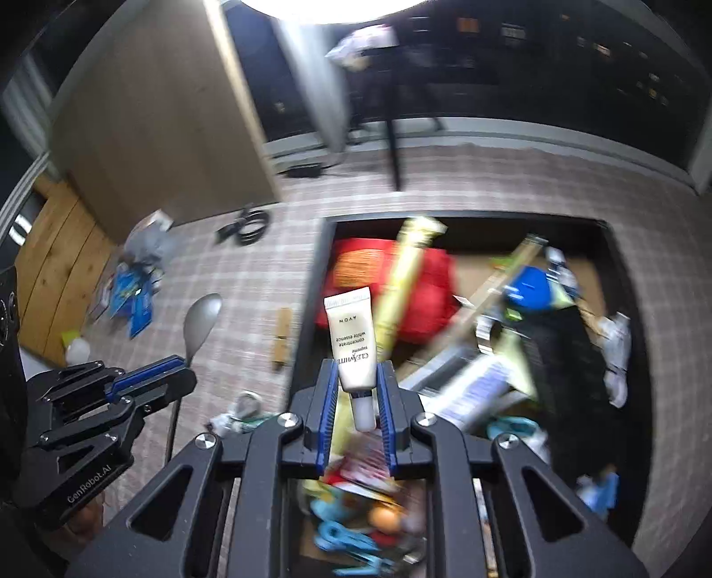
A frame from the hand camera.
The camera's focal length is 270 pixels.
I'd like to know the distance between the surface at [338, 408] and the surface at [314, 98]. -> The direct distance between the surface at [338, 408] and the surface at [314, 98] works out to 15.5 in.
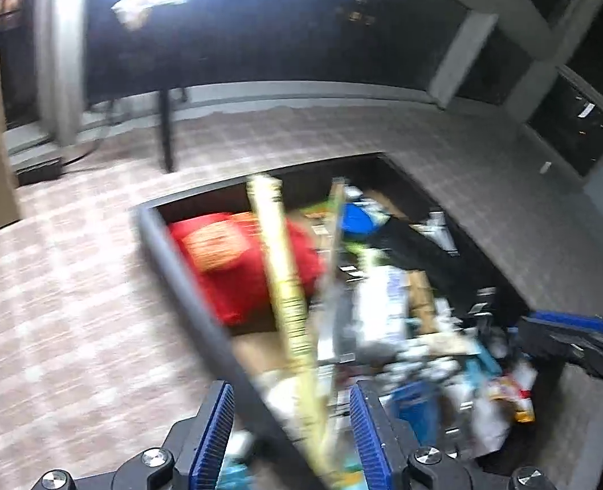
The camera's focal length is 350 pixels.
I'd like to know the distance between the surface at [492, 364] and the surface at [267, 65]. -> The direct distance between the surface at [492, 364] and the surface at [267, 65] works out to 20.5 in.
